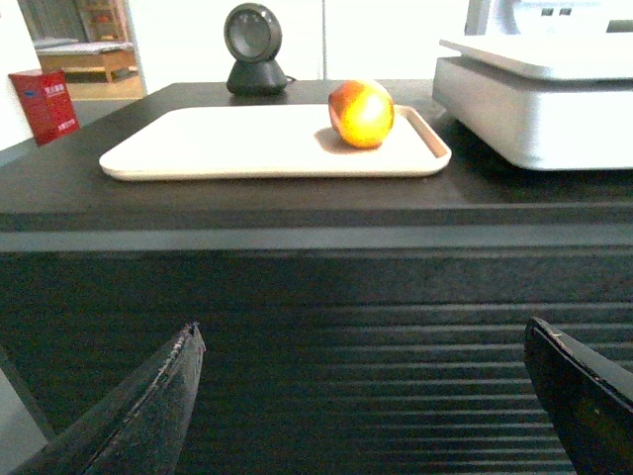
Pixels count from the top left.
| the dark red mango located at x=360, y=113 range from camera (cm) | 36.5 |
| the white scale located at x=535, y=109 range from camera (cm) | 27.7 |
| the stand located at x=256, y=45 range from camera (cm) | 64.0 |
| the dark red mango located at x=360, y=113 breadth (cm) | 6.3 |
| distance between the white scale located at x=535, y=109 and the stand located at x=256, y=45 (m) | 0.502 |
